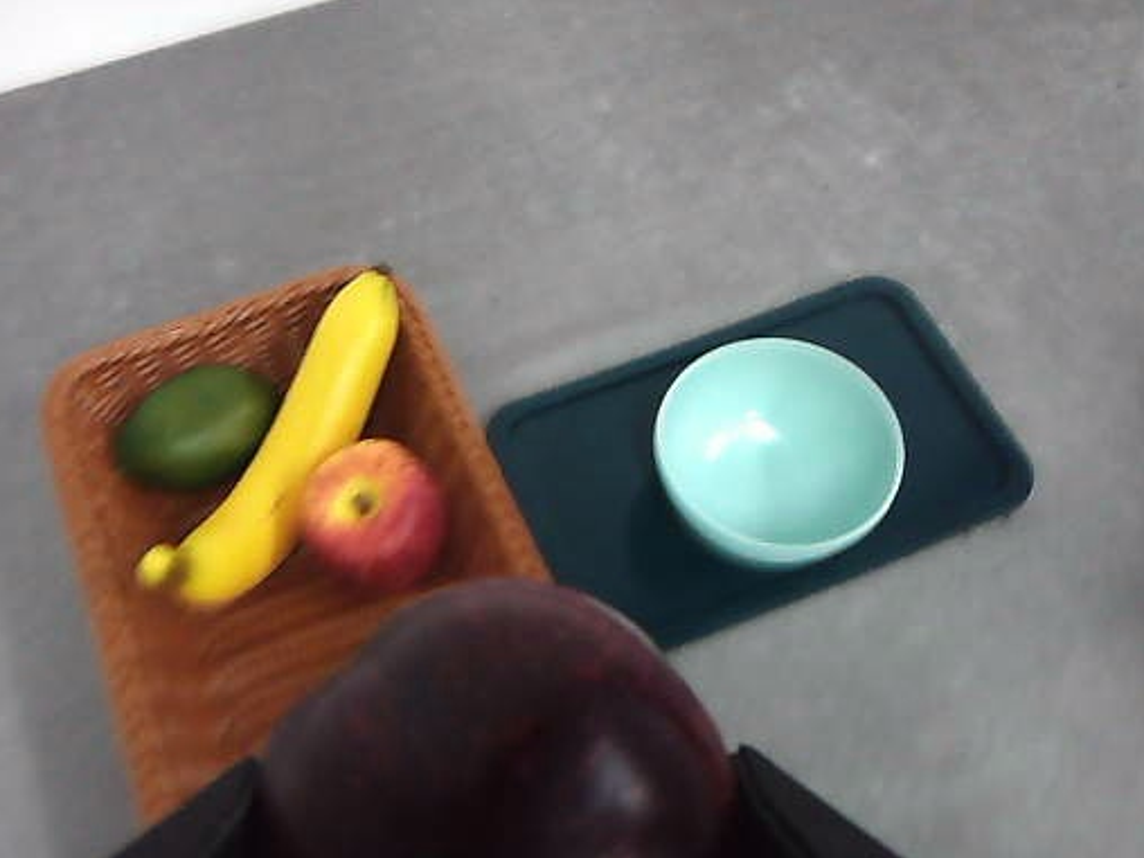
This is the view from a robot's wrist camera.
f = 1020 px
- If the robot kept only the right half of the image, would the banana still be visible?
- no
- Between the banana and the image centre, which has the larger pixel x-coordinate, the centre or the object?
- the centre
